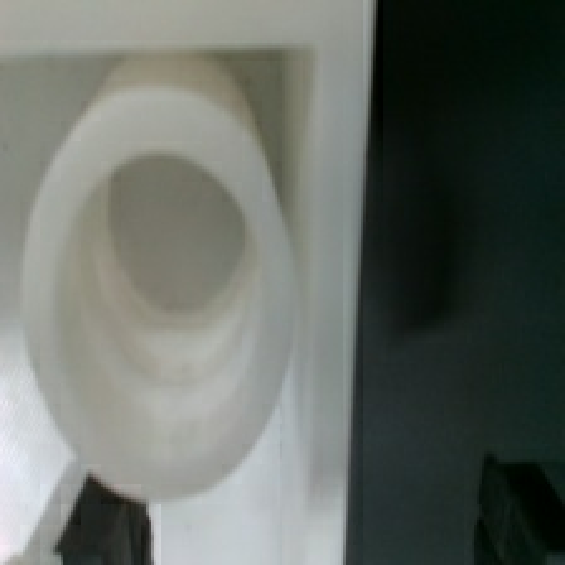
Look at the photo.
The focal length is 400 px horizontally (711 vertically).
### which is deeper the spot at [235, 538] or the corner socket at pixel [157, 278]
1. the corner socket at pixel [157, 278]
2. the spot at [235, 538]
2. the spot at [235, 538]

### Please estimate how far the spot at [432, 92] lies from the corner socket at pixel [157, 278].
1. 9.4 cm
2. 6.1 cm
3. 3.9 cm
2. 6.1 cm

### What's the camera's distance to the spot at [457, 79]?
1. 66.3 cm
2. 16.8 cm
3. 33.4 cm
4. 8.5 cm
4. 8.5 cm

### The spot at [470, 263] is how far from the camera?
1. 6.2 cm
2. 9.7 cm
2. 9.7 cm

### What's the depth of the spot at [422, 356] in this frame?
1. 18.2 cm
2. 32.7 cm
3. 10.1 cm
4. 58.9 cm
3. 10.1 cm

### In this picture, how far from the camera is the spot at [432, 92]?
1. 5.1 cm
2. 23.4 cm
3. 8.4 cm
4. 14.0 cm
3. 8.4 cm

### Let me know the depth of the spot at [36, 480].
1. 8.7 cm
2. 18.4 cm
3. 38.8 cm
1. 8.7 cm

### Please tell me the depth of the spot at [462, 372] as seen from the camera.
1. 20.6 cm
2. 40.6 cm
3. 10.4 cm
3. 10.4 cm

